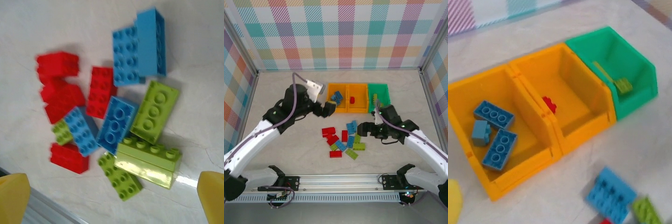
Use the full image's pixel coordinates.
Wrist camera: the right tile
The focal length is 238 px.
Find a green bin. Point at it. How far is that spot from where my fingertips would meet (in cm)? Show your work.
Where the fingertips would meet: pixel (578, 191), depth ≈ 9.3 cm
Green bin: pixel (637, 98), depth ≈ 45.7 cm
Forward = object depth - fingertip depth = 45.7 - 9.3 = 36.4 cm
Right of the fingertips ≈ 11.7 cm
Down from the fingertips ≈ -4.2 cm
Distance = √(forward² + right² + down²) = √(36.4² + 11.7² + (-4.2)²) = 38.5 cm
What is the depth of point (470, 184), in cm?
35.6
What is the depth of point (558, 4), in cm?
69.5
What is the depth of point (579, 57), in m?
0.45
